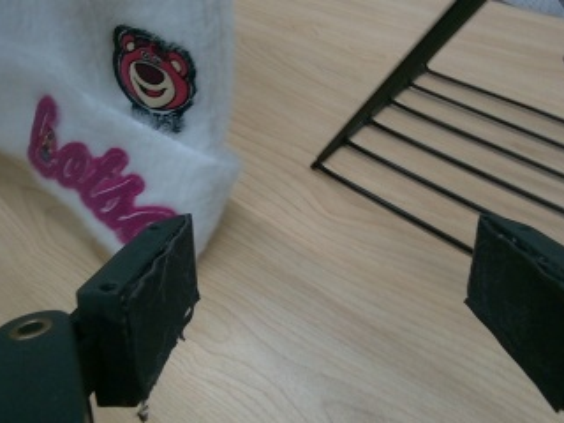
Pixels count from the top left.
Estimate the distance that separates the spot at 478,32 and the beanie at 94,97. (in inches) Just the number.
14.3

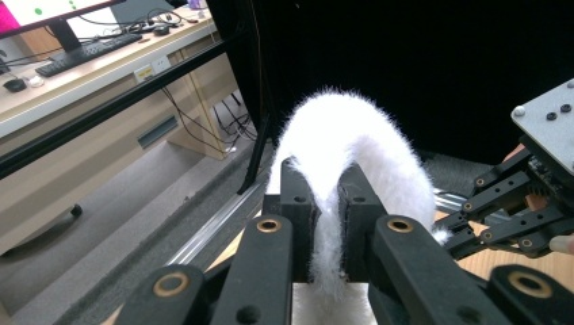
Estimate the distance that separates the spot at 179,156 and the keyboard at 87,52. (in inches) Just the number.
29.3

